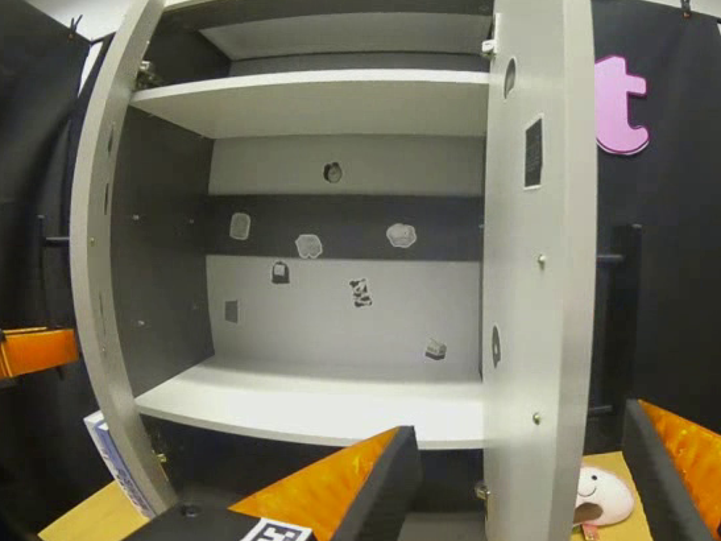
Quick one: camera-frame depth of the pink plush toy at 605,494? 51.1 cm
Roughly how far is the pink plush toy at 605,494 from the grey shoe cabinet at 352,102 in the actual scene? 76.6 cm
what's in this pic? An open, empty grey and white cabinet with stickers on its back panel and door, seen past orange and black gripper fingers.
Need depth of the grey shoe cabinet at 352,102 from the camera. 50.8 cm
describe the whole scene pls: A grey and white cabinet stands with its doors open and bare shelves, and small black-and-white stickers are scattered over its back panel and right door. Black fabric hangs behind it with a pink letter-t shape at the upper right, and a pale pink plush-looking item with a smiley face sits at the lower right. Black and orange gripper parts show along the bottom, and a blue and white book-like item leans at the lower left.
